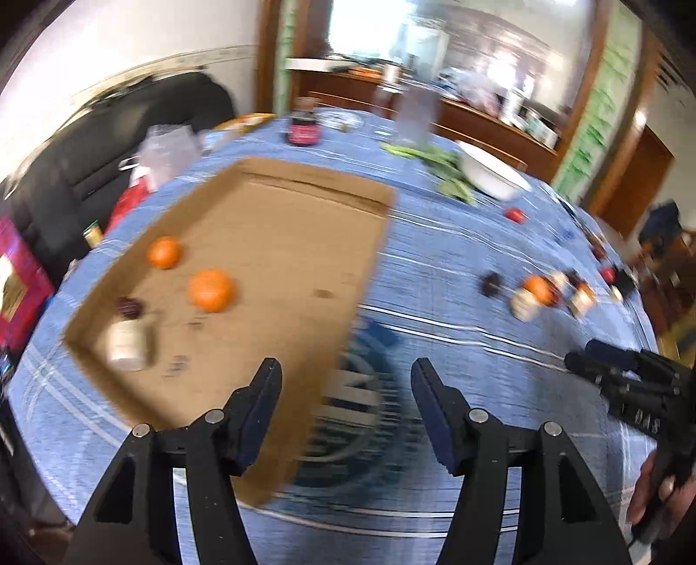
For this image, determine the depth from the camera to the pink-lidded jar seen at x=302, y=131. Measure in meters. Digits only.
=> 0.395
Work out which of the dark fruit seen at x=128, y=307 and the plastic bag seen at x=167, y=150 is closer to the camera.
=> dark fruit
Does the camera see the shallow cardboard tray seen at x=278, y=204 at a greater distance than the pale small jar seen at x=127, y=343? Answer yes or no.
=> Yes
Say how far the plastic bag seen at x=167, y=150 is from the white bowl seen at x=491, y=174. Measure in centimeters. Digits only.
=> 77.0
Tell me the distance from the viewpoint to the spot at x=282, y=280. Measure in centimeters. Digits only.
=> 22.2
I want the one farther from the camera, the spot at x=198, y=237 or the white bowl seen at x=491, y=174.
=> white bowl seen at x=491, y=174
